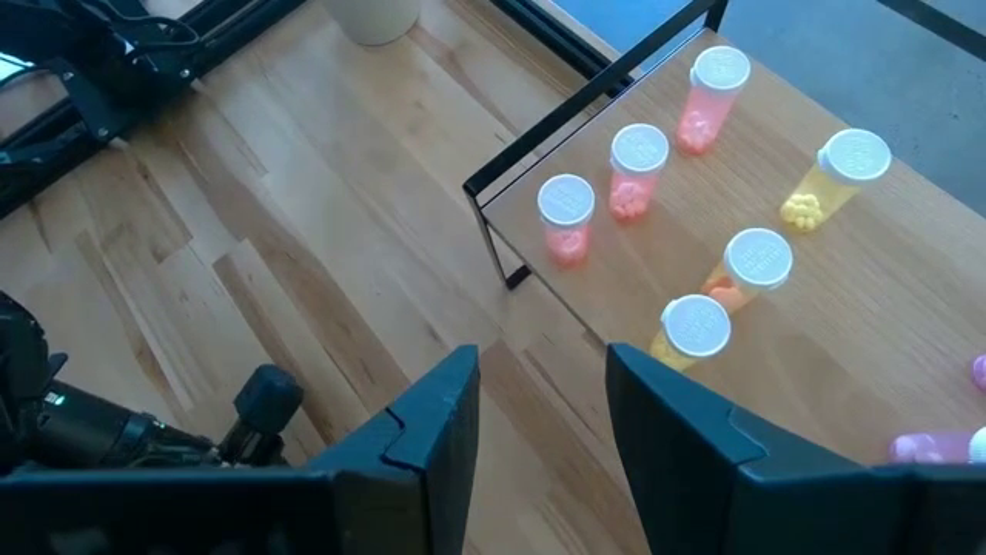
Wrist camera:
**Question:** Determine the 3D coordinates of the yellow bottle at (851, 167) in the camera frame, defined as x right, y down, z forward, and express them in m.
**Answer:** [0.157, -0.050, 0.223]

